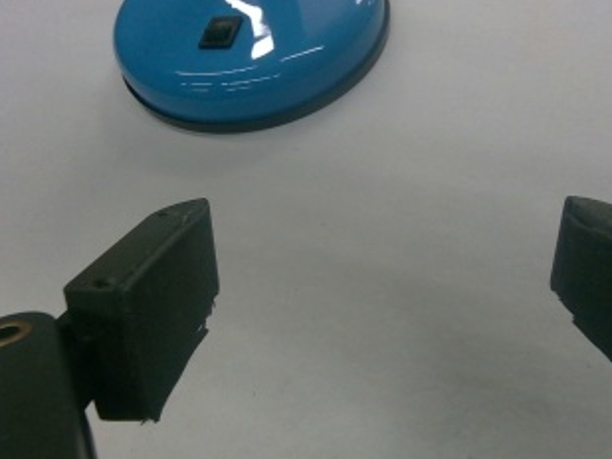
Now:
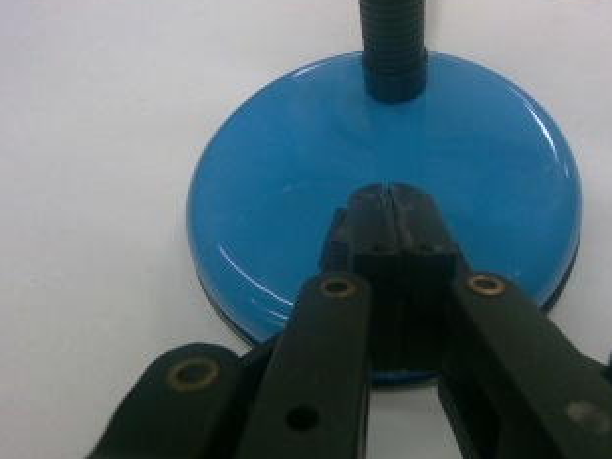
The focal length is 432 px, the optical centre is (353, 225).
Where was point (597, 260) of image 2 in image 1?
[405, 47]
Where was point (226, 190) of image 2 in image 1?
[139, 21]
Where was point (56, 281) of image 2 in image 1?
[26, 110]
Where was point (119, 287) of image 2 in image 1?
[73, 107]
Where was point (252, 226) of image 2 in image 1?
[157, 37]
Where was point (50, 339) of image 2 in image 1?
[26, 140]
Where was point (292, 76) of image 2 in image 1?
out of view
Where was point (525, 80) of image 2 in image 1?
out of view
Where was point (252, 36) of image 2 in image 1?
out of view
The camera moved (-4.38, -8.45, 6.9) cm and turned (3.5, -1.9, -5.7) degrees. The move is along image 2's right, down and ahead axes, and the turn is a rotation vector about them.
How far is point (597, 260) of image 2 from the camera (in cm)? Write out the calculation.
In image 1: (405, 47)
Lens distortion: small
Without the rotation = (405, 47) rotated by (-3.5, 1.9, 5.7) degrees = (434, 83)
Parallax in y = 83 - 260 = -177 px
Pixels from centre = 83 - 225 = -142 px
Depth = (focal length * move down - pixels from centre * move ahead) / parallax = (432 * (-8.45) - (-142) * 6.9) / (-177) = (-3650.4 - (-979.8)) / (-177) = -2670.6 / (-177) = 15.1 cm
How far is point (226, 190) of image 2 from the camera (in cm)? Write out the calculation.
In image 1: (139, 21)
Lens distortion: small
Without the rotation = (139, 21) rotated by (-3.5, 1.9, 5.7) degrees = (181, 37)
Parallax in y = 37 - 190 = -153 px
Pixels from centre = 37 - 225 = -188 px
Depth = (focal length * move down - pixels from centre * move ahead) / parallax = (432 * (-8.45) - (-188) * 6.9) / (-153) = (-3650.4 - (-1297.2)) / (-153) = -2353.2 / (-153) = 15.4 cm
